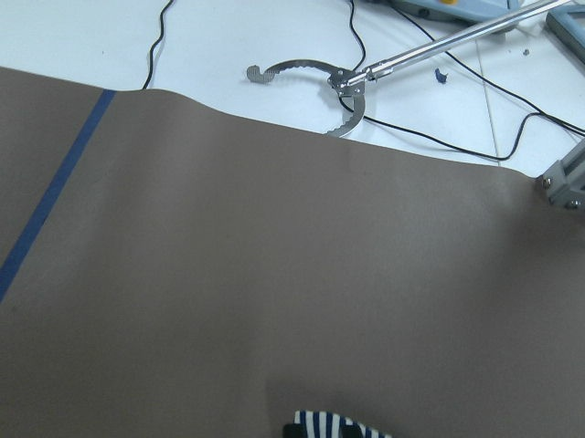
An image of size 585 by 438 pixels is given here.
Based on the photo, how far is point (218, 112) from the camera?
0.348 m

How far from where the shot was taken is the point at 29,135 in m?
0.306

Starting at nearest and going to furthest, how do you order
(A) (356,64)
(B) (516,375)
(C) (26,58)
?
(B) (516,375) → (C) (26,58) → (A) (356,64)

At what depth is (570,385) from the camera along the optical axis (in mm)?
270

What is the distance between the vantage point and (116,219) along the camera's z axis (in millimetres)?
281

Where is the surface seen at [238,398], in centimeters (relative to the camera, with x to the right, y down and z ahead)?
(-3.0, 9.8, 23.5)

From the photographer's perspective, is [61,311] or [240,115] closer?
[61,311]

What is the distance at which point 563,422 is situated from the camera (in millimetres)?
256

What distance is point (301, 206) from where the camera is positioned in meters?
0.311

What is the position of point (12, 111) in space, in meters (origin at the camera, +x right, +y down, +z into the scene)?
(-0.209, -0.082, 0.316)

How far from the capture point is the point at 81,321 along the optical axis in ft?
0.797

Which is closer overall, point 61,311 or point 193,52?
point 61,311

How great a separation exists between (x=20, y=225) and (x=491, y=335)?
12.27 inches

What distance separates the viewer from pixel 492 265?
0.310 metres

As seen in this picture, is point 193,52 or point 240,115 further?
point 193,52

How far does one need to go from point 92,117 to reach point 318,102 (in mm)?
287

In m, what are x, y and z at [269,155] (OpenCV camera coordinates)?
(-0.019, -0.052, 0.332)

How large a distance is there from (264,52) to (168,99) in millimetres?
263

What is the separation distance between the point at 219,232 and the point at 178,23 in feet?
1.327

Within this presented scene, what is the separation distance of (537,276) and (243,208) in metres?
0.220

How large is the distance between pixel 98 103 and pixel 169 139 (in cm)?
6.6

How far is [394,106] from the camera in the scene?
555 millimetres

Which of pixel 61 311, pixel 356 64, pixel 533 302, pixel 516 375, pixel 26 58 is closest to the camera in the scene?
pixel 61 311
